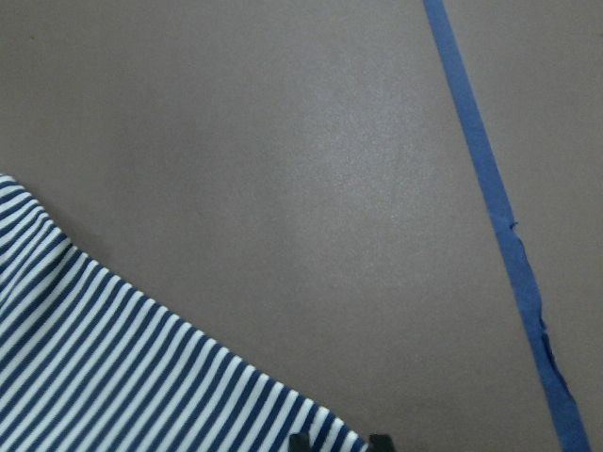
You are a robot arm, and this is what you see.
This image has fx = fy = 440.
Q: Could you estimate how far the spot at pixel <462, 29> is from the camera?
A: About 22.5 centimeters.
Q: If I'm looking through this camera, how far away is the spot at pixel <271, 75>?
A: The camera is 22.1 centimeters from the spot at pixel <271, 75>.
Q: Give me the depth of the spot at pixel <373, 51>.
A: Estimated at 22.3 centimeters.
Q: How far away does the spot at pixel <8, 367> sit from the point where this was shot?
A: About 17.0 centimeters from the camera.
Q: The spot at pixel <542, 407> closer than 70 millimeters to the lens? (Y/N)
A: N.
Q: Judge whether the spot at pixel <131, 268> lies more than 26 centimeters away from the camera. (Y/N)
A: N.
